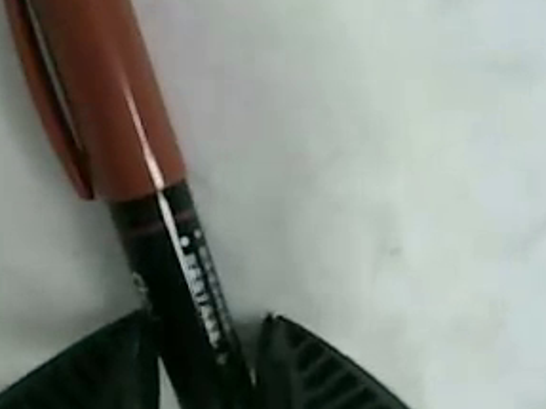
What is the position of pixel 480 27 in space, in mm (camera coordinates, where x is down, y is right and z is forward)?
(-25, 29, 124)

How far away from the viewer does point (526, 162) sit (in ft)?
0.422

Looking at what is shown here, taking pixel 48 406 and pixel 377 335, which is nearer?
pixel 48 406

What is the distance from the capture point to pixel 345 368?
0.111 metres

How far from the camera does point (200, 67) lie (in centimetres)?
12.0

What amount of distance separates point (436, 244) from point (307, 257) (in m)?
0.019

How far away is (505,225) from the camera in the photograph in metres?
0.130

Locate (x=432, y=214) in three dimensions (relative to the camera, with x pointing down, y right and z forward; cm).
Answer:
(0.1, 2.4, 12.9)

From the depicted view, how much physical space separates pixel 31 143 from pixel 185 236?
0.026 metres

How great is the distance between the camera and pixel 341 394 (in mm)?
107

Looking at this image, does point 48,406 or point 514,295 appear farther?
point 514,295

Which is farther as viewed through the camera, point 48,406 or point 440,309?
point 440,309

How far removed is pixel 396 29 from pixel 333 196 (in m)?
0.025

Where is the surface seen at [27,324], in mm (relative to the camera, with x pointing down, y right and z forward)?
(18, -36, 125)

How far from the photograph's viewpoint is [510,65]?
125mm

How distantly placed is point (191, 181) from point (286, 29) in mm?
25

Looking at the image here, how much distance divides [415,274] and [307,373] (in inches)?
1.14

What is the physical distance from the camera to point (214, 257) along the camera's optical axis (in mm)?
126

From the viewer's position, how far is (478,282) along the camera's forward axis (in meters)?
0.132

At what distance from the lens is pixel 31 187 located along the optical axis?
4.76 inches
